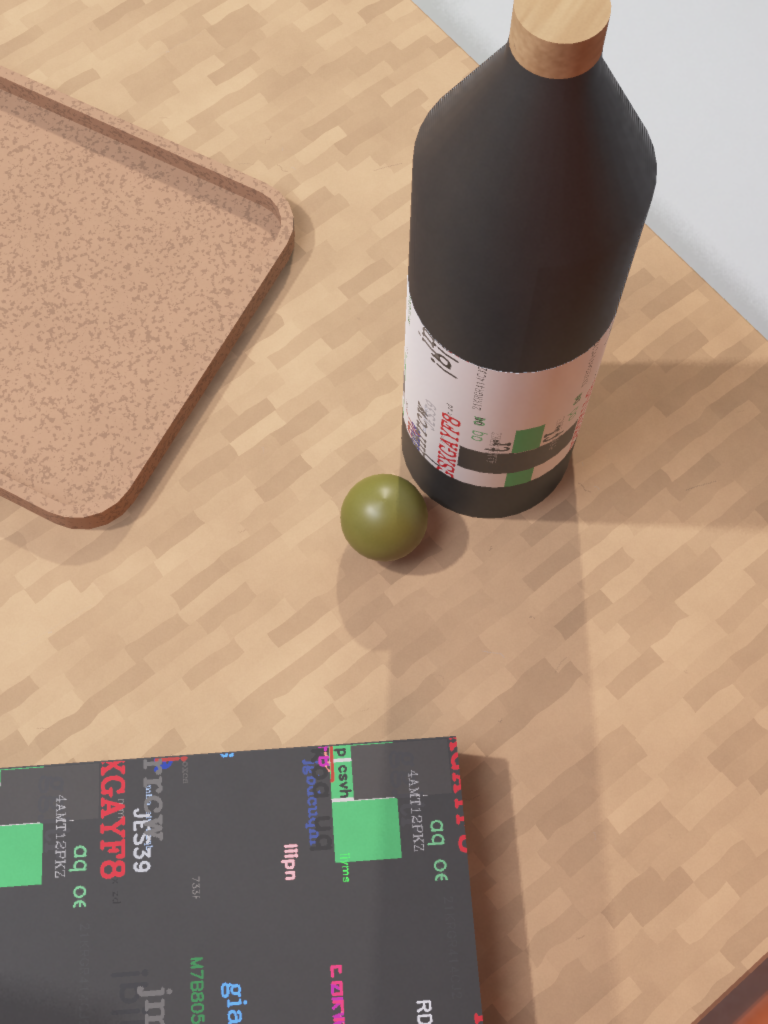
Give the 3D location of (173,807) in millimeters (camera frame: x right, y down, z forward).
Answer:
(-92, 130, 600)

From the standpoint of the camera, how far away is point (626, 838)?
630mm

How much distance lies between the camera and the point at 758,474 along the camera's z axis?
2.299 feet

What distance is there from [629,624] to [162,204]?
34.3 centimetres

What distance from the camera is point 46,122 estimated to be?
0.78m

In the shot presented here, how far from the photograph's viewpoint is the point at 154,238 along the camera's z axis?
0.75 metres

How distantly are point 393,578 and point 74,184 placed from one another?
0.29m

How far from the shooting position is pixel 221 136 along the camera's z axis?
779mm

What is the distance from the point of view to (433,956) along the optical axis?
0.58 m

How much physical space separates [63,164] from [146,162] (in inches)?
1.83

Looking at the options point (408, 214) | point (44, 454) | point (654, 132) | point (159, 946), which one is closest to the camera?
point (159, 946)

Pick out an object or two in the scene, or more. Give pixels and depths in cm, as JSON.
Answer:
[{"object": "ball", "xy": [384, 517], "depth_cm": 64.6}]

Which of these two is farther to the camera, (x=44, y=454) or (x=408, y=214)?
(x=408, y=214)

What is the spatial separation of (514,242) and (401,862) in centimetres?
27.5

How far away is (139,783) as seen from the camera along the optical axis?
60.4 cm

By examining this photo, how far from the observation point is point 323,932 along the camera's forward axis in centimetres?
58.0

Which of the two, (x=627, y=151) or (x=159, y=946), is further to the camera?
(x=159, y=946)

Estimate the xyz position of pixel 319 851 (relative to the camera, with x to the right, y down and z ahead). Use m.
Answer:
(-0.028, 0.147, 0.593)
